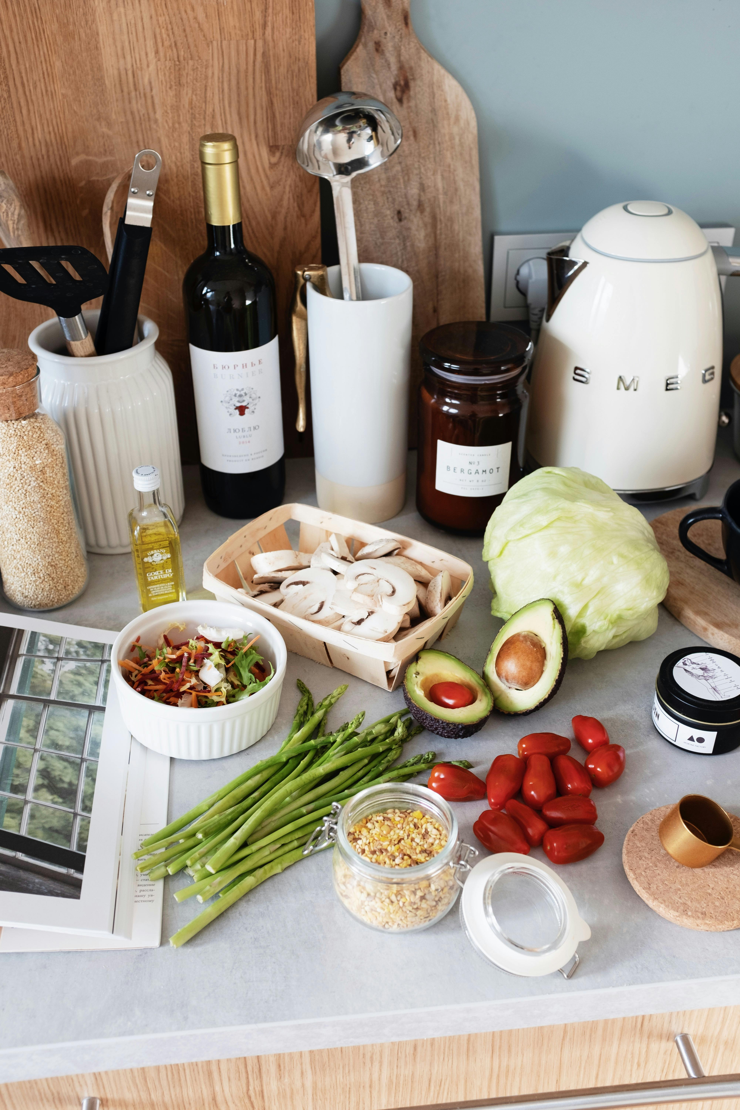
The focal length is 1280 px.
- How far into the scene is the silver ladle @ (346, 156), counting from the camera? [cm] A rough figure will do.
- It's roughly 94 centimetres from the lens.
- What's the distance from my viewpoint to the white ceramic vase @ (362, 393)? [cm] A rough figure will do.
- Depth: 100 centimetres.
- What's the camera's distance to the point at (234, 644)? [cm] A rough figure will do.
- The depth is 87 centimetres.
- I want to know how far the wooden basket @ (319, 635) is from the amber glass candle jar @ (469, 423). [cm] A rough figure will do.
- roughly 21 centimetres
- Give the 3D distance separating the white ceramic vase @ (362, 393) and the silver ladle @ (346, 156). [cm] A rough figure will do.
- Looks like 18 centimetres.
